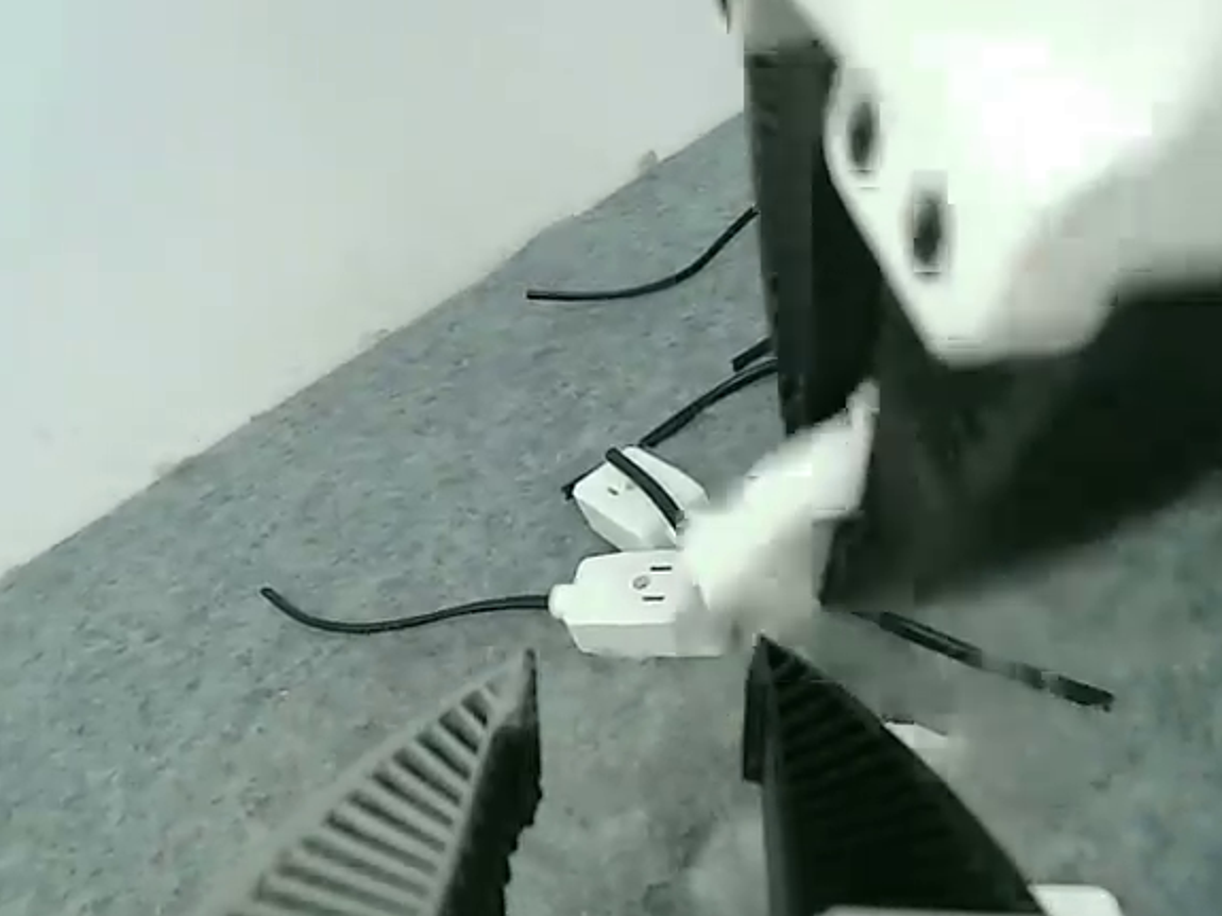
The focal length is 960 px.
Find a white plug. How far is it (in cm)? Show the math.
Location: (630, 604)
Edges: (641, 551), (641, 657)
Size in pixels = 657 - 551 = 106 px
True size ~ 3.3 cm
Depth = focal length * true size / size in pixels = 960 * 3.3 / 106 = 29.9 cm
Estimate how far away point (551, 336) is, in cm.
45.8
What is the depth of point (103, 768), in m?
0.327
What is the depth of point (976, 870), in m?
0.085
